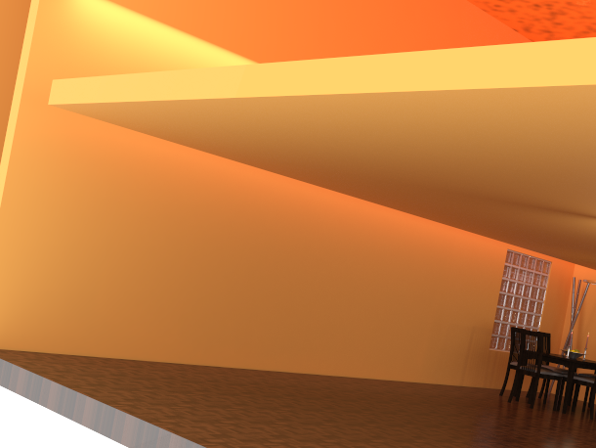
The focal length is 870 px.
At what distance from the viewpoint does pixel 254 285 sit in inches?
306

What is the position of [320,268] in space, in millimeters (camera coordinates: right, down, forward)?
(222, 429, 8330)

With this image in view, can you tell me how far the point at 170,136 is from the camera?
6275 millimetres

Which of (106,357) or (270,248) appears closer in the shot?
(106,357)

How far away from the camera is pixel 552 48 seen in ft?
10.3

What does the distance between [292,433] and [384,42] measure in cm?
490

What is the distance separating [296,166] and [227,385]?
173cm

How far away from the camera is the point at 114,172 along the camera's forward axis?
673 cm

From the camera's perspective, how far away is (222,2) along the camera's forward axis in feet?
24.0

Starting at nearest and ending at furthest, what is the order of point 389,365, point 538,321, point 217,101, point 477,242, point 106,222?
point 217,101 < point 106,222 < point 389,365 < point 477,242 < point 538,321

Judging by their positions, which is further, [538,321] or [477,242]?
[538,321]

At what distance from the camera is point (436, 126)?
13.7 ft

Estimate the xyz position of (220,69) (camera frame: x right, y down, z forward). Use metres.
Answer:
(-0.40, -0.79, 4.56)

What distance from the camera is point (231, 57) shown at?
24.3 ft

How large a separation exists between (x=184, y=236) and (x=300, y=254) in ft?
4.41

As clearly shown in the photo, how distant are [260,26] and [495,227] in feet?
9.45

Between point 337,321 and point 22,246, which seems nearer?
point 22,246

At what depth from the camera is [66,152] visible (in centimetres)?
645

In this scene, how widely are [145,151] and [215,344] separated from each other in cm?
180

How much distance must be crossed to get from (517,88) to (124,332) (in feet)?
14.7

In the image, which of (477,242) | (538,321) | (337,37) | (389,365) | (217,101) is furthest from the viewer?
(538,321)

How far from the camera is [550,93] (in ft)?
10.5

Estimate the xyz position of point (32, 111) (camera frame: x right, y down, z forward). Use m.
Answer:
(-1.87, -0.79, 6.25)
